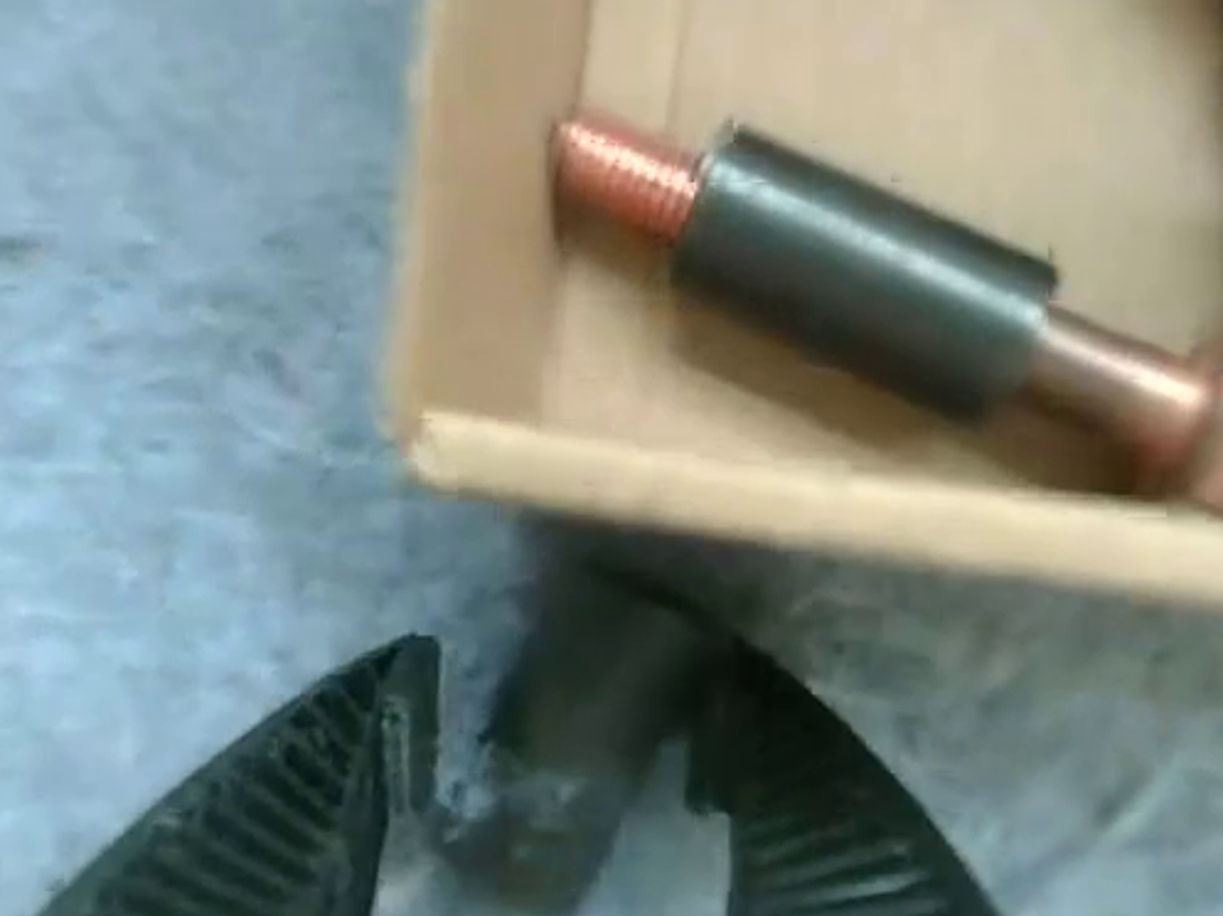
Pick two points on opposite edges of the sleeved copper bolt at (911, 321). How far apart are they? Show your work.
True span: about 1.6 cm
Endpoints: (888, 382), (950, 224)
Span in the image = sqrt((950 - 888)^2 + (382 - 224)^2) = 170 px
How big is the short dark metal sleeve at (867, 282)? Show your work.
True span: about 3.4 cm
Endpoints: (695, 205), (1030, 355)
Span in the image = sqrt((1030 - 695)^2 + (355 - 205)^2) = 367 px
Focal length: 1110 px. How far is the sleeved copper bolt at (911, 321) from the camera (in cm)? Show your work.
Depth = focal length * true span / span in the image = 1110 * 1.6 / 170 = 10.4 cm
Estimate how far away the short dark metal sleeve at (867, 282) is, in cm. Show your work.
Depth = focal length * true span / span in the image = 1110 * 3.4 / 367 = 10.3 cm
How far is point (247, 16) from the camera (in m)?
0.132
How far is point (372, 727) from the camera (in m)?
0.108
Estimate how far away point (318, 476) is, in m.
0.129
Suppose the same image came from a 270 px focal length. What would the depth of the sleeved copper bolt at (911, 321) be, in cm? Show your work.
Depth = focal length * true span / span in the image = 270 * 1.6 / 170 = 2.5 cm
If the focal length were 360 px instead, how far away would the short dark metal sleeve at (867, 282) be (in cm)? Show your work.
Depth = focal length * true span / span in the image = 360 * 3.4 / 367 = 3.3 cm
